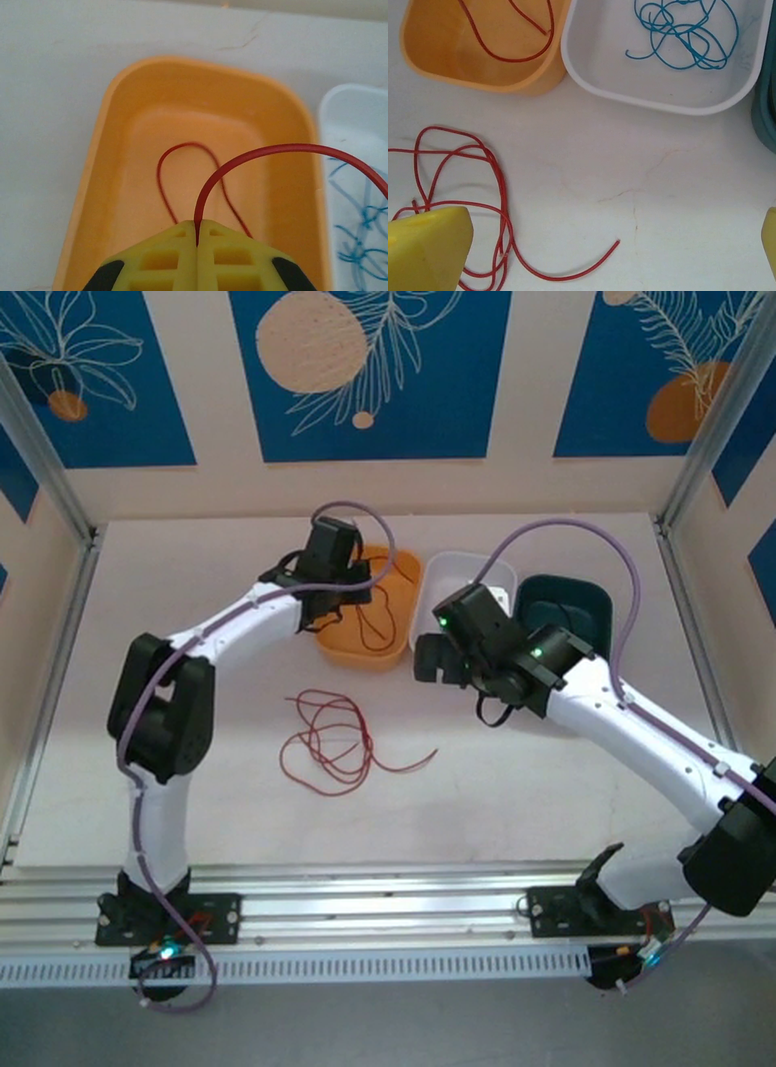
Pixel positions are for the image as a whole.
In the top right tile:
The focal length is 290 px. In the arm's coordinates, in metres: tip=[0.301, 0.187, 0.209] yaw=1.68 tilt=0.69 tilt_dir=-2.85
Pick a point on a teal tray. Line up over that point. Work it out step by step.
Teal tray: pixel (772, 126)
Going straight down, the gripper lands at: (646, 194)
Error right in the picture ≈ 0.095 m
Error up in the picture ≈ 0.052 m
Picture right, in the arm's axes = (cos(yaw), sin(yaw)) = (cos(1.68), sin(1.68)) = (-0.109, 0.994)
Picture up, in the arm's axes = (-sin(yaw), cos(yaw)) = (-0.994, -0.109)
Move = error right × picture right + error up × picture up = 0.095 × (-0.109, 0.994) + 0.052 × (-0.994, -0.109) = (-0.062, 0.089) m
Target = tip + move = (0.301, 0.187) + (-0.062, 0.089) = (0.239, 0.276) m
Distance to move = √((-0.062)² + 0.089²) = 0.108 m
Lined up before moving (within 0.02 m)? 0.108 ≥ 0.02, so no
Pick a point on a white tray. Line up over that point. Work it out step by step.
White tray: pixel (599, 66)
Going straight down, the gripper lands at: (646, 194)
Error right in the picture ≈ -0.045 m
Error up in the picture ≈ 0.130 m
Picture right, in the arm's axes = (cos(yaw), sin(yaw)) = (cos(1.68), sin(1.68)) = (-0.109, 0.994)
Picture up, in the arm's axes = (-sin(yaw), cos(yaw)) = (-0.994, -0.109)
Move = error right × picture right + error up × picture up = -0.045 × (-0.109, 0.994) + 0.130 × (-0.994, -0.109) = (-0.124, -0.059) m
Target = tip + move = (0.301, 0.187) + (-0.124, -0.059) = (0.177, 0.128) m
Distance to move = √((-0.124)² + (-0.059)²) = 0.137 m
Lined up before moving (within 0.02 m)? 0.137 ≥ 0.02, so no
